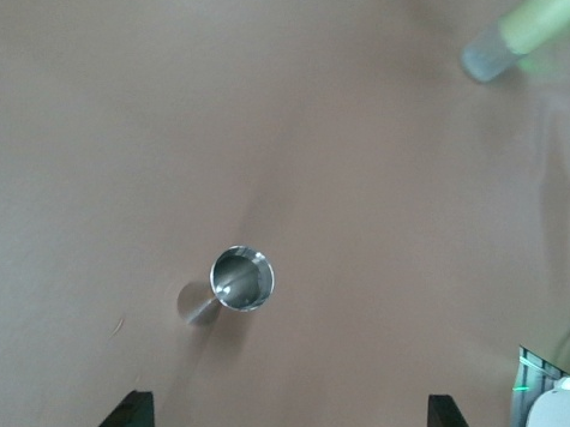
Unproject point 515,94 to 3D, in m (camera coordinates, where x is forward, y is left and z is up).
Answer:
(0.795, -0.408, 0.211)

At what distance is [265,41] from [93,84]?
215 mm

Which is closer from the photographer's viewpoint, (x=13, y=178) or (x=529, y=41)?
(x=13, y=178)

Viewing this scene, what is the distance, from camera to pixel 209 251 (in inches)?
17.87

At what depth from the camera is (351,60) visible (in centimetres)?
63.2

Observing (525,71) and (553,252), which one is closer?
(553,252)

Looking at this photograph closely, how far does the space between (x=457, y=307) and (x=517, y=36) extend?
41.2 centimetres

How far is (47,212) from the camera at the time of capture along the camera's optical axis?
1.325ft

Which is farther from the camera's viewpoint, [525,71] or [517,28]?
[525,71]

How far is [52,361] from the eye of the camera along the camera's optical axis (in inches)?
14.49

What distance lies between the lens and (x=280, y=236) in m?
0.493

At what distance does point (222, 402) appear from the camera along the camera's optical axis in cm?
41.1

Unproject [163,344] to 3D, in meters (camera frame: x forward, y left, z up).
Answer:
(0.407, 0.104, -0.114)

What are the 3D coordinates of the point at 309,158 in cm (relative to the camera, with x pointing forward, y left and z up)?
(54.4, -2.9, 6.3)

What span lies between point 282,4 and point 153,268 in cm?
38.6

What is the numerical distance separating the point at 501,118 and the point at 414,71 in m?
0.185

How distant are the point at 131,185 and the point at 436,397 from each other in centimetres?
36.4

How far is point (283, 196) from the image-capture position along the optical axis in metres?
0.512

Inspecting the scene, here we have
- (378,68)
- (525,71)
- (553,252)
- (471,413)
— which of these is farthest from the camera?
(525,71)

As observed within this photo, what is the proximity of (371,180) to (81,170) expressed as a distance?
325mm

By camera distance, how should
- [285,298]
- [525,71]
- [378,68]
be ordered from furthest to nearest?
[525,71] → [378,68] → [285,298]

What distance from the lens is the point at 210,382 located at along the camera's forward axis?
41.2cm

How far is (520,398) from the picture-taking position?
564 mm
